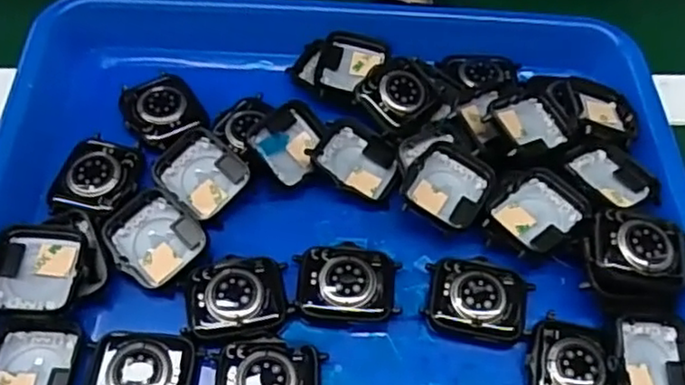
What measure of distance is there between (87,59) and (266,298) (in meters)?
0.179

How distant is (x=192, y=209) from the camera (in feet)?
1.056

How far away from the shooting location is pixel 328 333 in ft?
0.958

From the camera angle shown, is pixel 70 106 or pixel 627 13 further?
pixel 627 13

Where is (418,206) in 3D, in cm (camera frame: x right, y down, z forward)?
(3.5, 0.7, 31.1)

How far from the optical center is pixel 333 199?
0.329m

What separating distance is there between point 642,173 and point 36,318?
0.290 metres

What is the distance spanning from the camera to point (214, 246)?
306 millimetres

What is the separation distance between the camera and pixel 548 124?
0.345 meters

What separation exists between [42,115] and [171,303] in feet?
0.398

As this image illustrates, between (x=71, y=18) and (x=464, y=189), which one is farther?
(x=71, y=18)

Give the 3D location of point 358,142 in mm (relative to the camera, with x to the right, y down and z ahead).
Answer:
(8, -26, 343)

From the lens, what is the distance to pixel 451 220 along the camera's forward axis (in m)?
0.312

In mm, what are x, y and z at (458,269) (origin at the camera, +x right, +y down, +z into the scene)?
(52, 35, 302)

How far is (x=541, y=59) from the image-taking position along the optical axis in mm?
400

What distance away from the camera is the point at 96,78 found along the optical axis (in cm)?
37.2

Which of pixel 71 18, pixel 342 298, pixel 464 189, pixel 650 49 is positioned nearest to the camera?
pixel 342 298

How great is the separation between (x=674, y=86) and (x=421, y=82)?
0.584 ft

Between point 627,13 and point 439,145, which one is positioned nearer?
point 439,145

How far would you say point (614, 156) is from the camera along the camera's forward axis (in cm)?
34.3

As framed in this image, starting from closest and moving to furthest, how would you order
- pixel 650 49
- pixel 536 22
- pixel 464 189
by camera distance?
1. pixel 464 189
2. pixel 536 22
3. pixel 650 49

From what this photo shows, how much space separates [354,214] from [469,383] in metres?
0.094

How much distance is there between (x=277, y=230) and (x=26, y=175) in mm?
122
